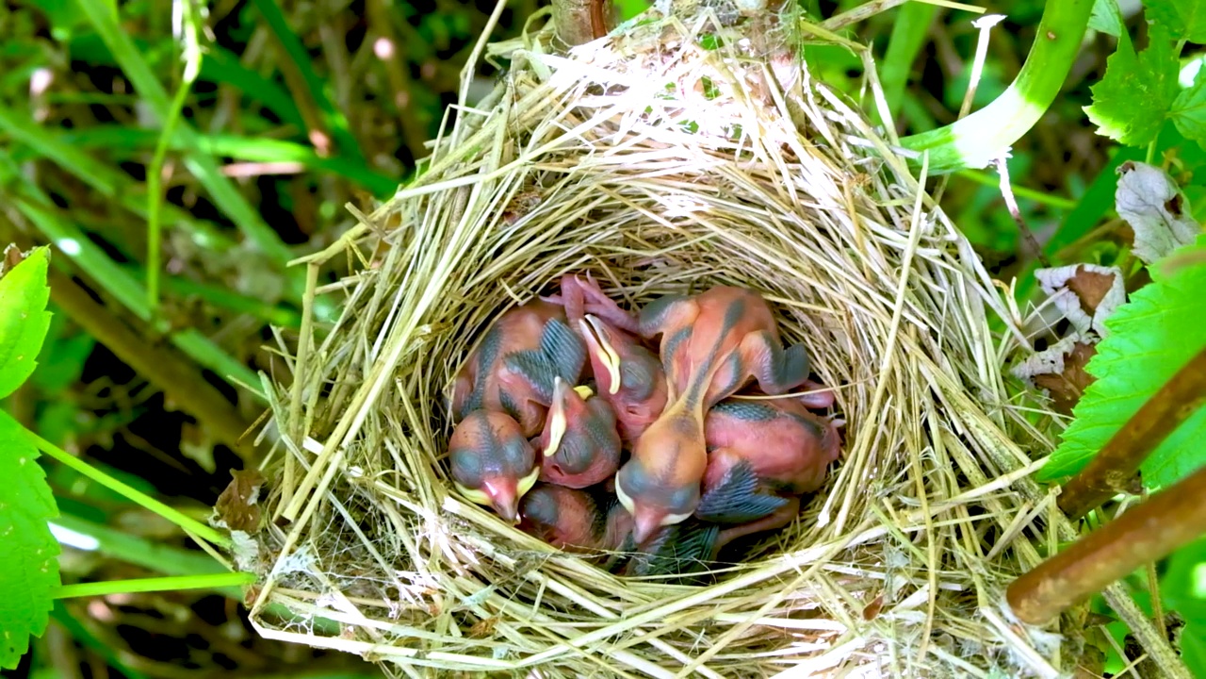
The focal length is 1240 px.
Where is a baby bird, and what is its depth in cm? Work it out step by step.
Position in the image: (696, 386)
Edge pixels: (636, 538), (749, 291)
Size in pixels = sqrt((749 - 636)^2 + (538 - 291)^2) = 272 px
True size: about 5.6 cm
Distance = focal length * true size / size in pixels = 1240 * 5.6 / 272 = 25.5 cm
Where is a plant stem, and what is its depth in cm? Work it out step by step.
Position in the image: (125, 488)
Edge pixels: (0, 416), (227, 546)
Size in pixels = sqrt((227 - 0)^2 + (546 - 416)^2) = 262 px
True size: about 4.3 cm
Distance = focal length * true size / size in pixels = 1240 * 4.3 / 262 = 20.4 cm
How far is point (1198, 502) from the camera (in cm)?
14.1
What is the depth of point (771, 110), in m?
0.23
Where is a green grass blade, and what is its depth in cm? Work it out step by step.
Position in the image: (240, 153)
Edge pixels: (67, 136), (397, 179)
Size in pixels = sqrt((397 - 67)^2 + (179 - 136)^2) = 333 px
True size: about 7.9 cm
Distance = focal length * true size / size in pixels = 1240 * 7.9 / 333 = 29.4 cm
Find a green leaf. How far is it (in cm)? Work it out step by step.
Position in the image: (1135, 91)
Edge pixels: (1114, 139), (1162, 30)
Size in pixels = sqrt((1162 - 1114)^2 + (139 - 30)^2) = 119 px
True size: about 2.0 cm
Distance = focal length * true size / size in pixels = 1240 * 2.0 / 119 = 20.8 cm
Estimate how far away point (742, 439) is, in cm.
25.9
